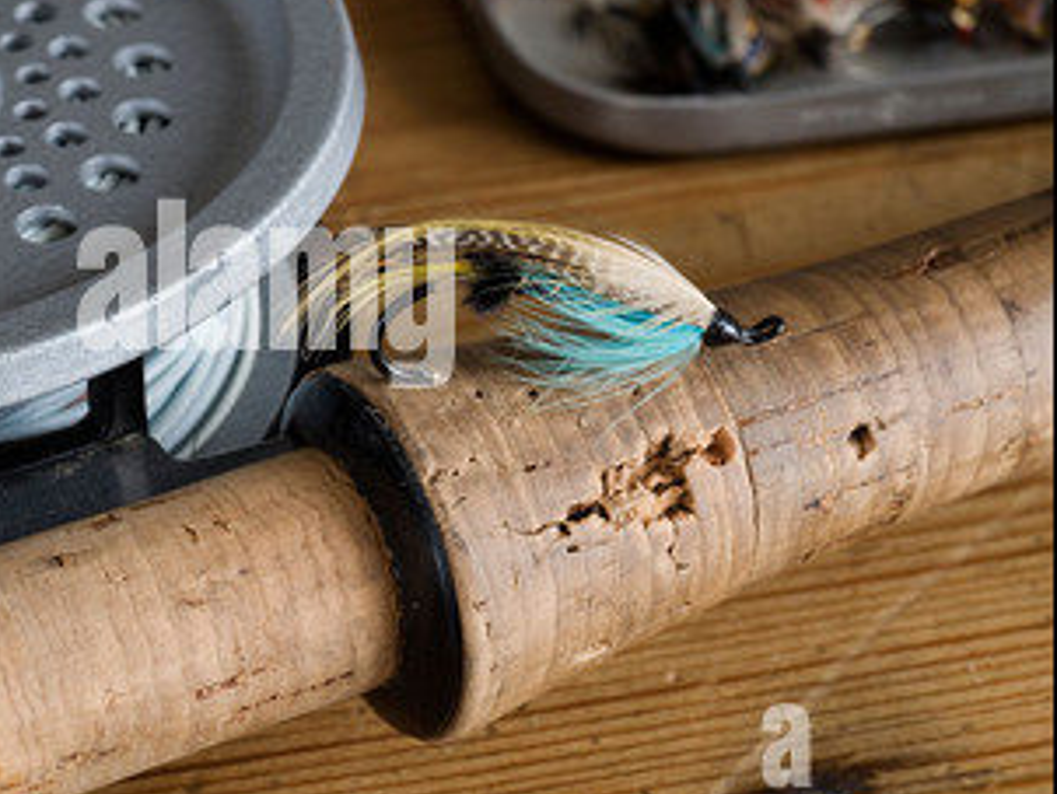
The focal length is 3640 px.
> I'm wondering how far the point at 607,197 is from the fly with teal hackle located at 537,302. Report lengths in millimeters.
about 101 mm
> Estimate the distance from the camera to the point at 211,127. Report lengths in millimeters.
about 408 mm
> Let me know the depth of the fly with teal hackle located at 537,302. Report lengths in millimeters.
about 370 mm
